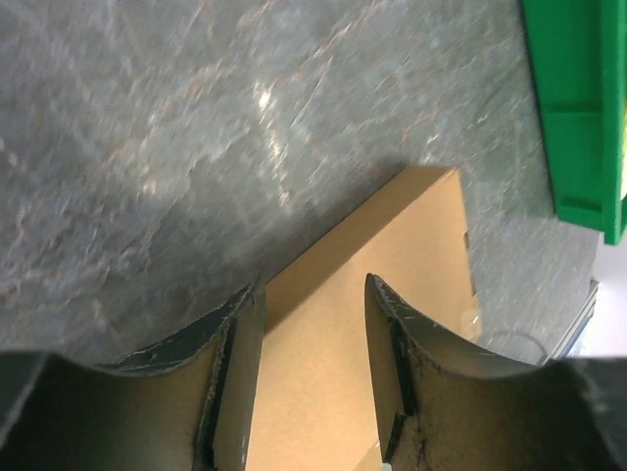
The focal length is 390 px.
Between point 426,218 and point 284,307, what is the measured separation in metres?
0.088

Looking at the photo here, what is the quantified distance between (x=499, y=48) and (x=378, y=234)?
0.595ft

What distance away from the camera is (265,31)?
0.143 m

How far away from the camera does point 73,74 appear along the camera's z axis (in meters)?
0.107

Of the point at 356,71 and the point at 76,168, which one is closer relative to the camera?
the point at 76,168

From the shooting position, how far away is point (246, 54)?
0.461ft

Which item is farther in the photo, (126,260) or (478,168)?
(478,168)

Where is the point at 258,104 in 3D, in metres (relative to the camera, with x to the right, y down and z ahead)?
(-0.024, -0.051, 0.149)

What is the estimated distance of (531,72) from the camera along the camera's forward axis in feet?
0.988

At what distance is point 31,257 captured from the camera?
0.111 m

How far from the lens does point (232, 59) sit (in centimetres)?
13.7

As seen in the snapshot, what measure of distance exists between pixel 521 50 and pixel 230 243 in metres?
0.265

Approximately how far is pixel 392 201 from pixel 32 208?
0.145 meters

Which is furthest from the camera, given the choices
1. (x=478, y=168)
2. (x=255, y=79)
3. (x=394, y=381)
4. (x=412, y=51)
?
(x=478, y=168)

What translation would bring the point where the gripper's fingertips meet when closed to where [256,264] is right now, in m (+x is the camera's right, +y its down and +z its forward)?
(-0.025, -0.007, 0.017)

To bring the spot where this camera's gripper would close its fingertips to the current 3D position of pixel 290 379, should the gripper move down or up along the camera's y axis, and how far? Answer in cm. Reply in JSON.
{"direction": "down", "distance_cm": 3.8}

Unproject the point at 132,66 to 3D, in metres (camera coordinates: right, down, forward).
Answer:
(-0.057, -0.052, 0.117)

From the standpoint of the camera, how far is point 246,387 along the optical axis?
0.353 ft

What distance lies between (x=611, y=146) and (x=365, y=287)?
0.914 ft

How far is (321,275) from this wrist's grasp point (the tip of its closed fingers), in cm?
1.3

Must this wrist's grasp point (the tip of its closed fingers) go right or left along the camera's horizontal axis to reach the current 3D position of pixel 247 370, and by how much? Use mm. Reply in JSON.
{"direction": "left", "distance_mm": 18}

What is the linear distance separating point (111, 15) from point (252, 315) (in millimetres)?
97

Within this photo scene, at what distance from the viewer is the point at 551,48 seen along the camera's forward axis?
0.887 ft

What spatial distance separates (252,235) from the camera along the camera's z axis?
0.162 meters

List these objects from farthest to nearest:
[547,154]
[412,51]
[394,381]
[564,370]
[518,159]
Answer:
[547,154] → [518,159] → [412,51] → [394,381] → [564,370]

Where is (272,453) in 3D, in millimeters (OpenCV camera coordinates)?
(-19, 89, 157)
